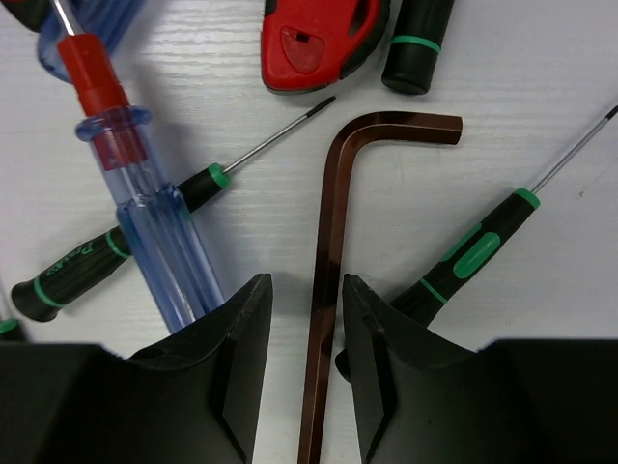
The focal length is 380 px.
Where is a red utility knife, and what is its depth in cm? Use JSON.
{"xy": [316, 41], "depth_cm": 11.6}
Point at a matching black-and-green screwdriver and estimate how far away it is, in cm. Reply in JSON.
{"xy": [40, 297], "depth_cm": 14.6}
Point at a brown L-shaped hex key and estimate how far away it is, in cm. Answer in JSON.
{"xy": [370, 128], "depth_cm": 13.6}
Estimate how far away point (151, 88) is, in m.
0.140
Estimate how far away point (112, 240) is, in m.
0.144
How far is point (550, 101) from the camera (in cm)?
13.4
